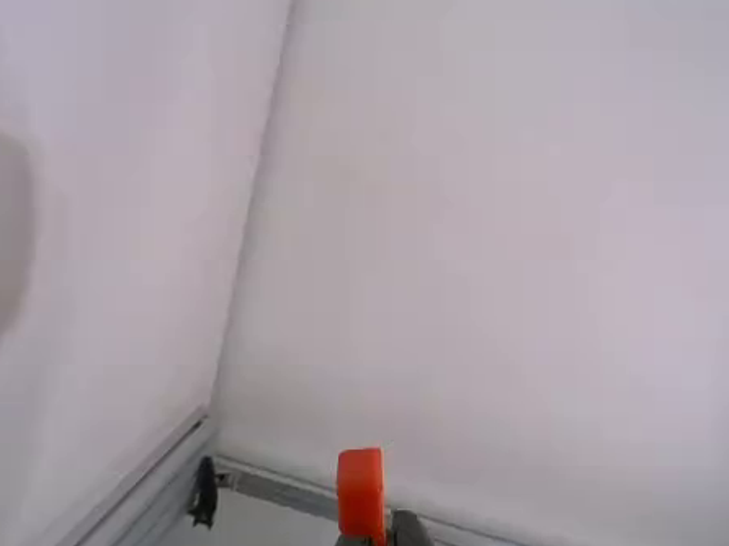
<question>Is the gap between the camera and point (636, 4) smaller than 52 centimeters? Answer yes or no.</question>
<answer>No.</answer>
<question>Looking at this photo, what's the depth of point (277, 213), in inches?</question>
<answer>36.7 inches.</answer>
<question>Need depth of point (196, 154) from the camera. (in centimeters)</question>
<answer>69.4 centimeters.</answer>
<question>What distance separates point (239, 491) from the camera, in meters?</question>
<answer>0.956 meters.</answer>
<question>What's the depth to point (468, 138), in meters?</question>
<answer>0.878 meters.</answer>
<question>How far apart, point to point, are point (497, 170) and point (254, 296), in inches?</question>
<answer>15.5 inches.</answer>
